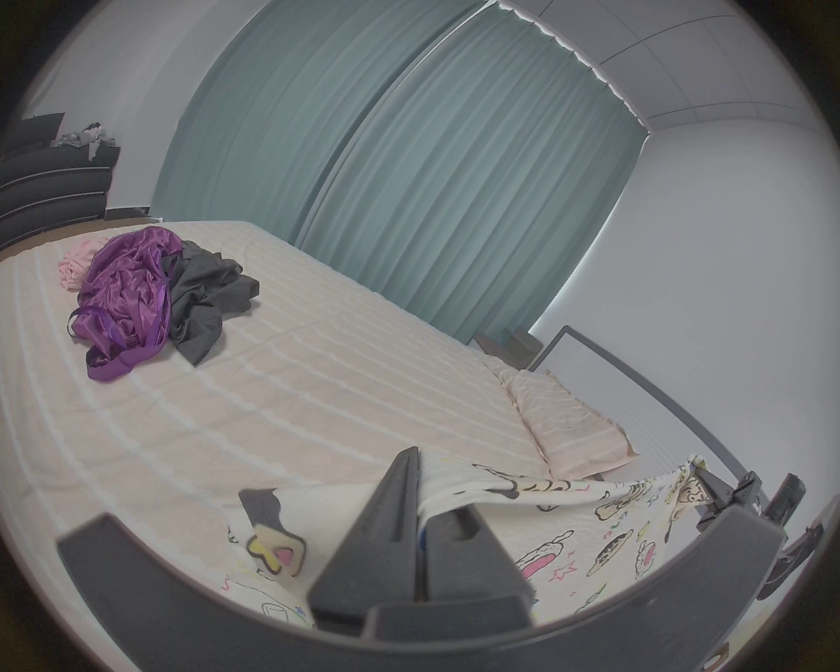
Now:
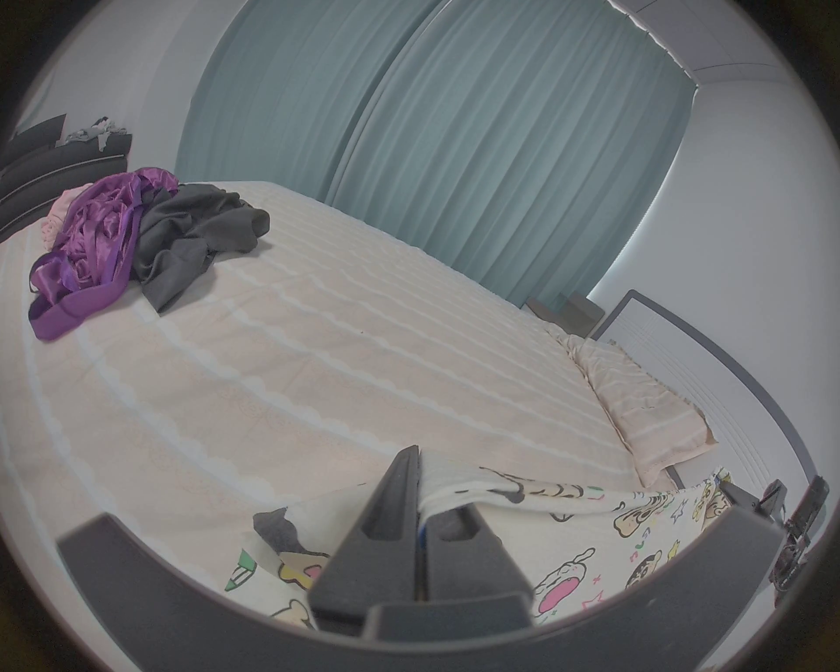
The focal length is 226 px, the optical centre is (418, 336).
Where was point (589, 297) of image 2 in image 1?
[531, 331]
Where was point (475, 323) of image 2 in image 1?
[416, 364]
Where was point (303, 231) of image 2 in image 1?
[281, 285]
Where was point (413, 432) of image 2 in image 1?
[361, 442]
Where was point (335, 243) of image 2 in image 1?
[306, 296]
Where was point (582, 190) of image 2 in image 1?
[524, 238]
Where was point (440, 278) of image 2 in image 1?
[392, 324]
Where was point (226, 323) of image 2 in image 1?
[242, 373]
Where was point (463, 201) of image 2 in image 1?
[418, 250]
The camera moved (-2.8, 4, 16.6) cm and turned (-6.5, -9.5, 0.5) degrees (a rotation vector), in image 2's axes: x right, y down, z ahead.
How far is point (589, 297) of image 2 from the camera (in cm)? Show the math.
Match in image 1: (531, 331)
Lens distortion: too large to triangulate
Depth by eye ≈ 127.4 cm
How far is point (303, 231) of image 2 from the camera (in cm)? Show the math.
Match in image 1: (281, 285)
Lens distortion: too large to triangulate
Depth by eye ≈ 52.1 cm
